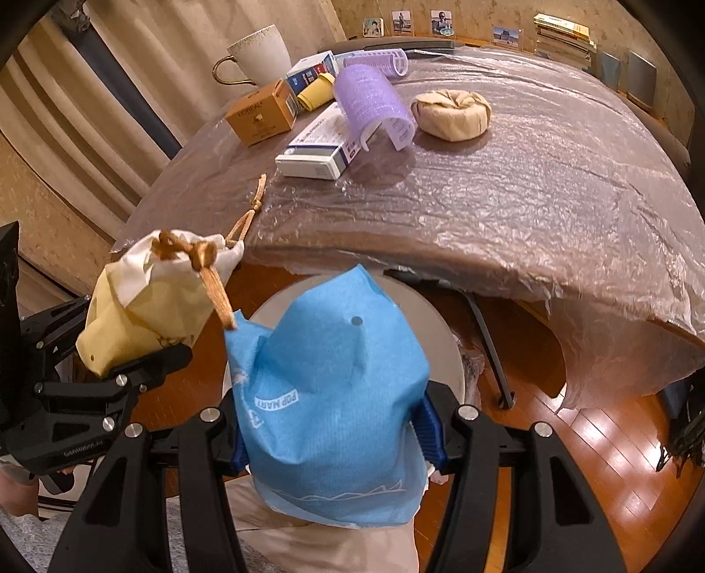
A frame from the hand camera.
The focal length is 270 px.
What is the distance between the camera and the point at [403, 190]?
14.8 centimeters.
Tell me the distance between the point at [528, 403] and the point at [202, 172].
106.1 centimeters.
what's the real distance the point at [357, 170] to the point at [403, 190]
4.0 centimeters.
